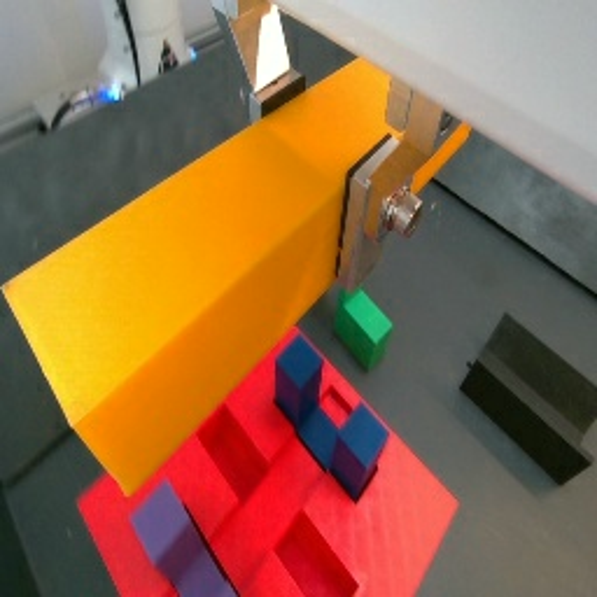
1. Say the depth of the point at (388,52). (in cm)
6.7 cm, roughly.
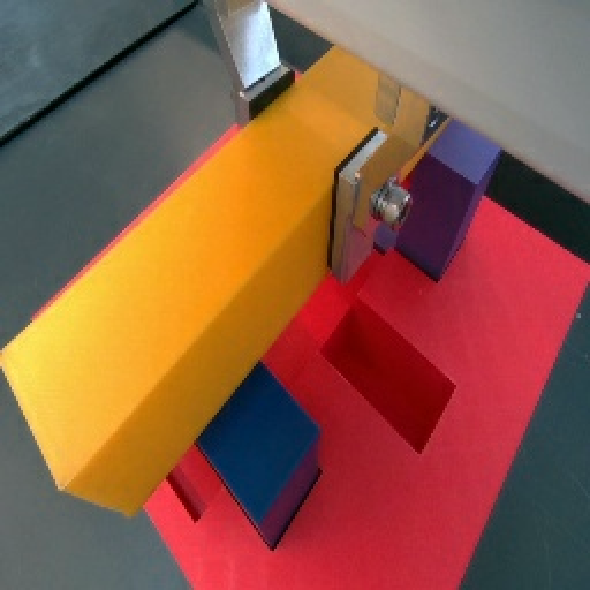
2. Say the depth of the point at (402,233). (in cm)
20.4 cm, roughly.
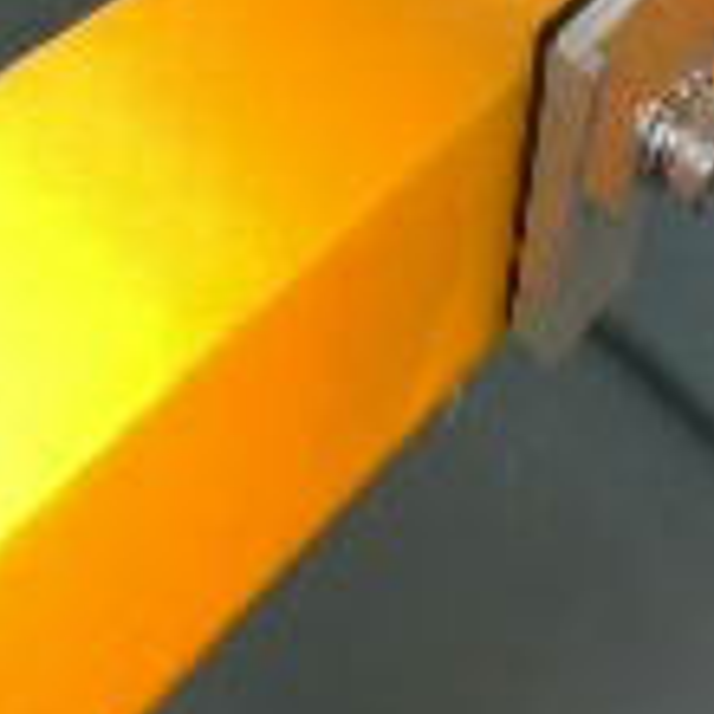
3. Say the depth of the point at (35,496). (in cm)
8.9 cm, roughly.
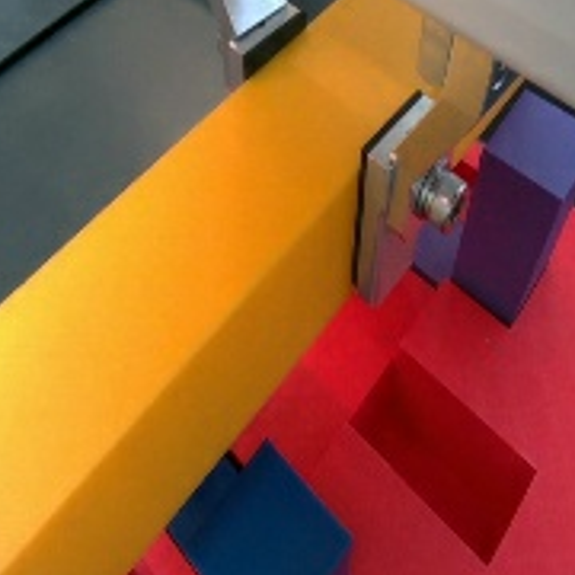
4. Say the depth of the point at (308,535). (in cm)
11.9 cm, roughly.
